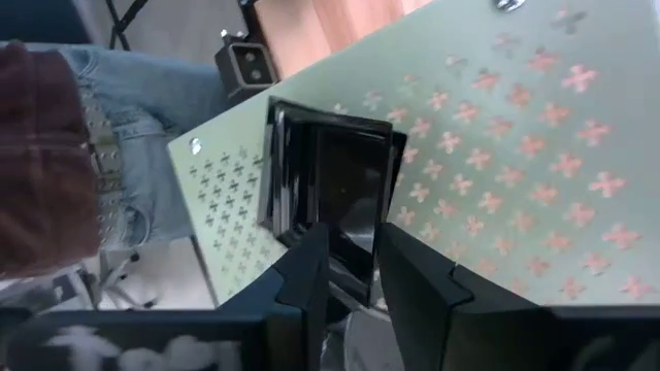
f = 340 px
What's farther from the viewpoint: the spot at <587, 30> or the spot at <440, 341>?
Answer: The spot at <587, 30> is more distant.
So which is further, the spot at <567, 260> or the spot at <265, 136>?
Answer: The spot at <265, 136> is the farther one.
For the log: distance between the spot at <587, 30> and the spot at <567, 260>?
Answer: About 6.9 centimetres apart.
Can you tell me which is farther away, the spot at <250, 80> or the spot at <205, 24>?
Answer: The spot at <205, 24>.
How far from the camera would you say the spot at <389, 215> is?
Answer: Roughly 14.1 centimetres.
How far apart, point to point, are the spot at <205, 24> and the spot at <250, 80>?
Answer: approx 144.3 centimetres
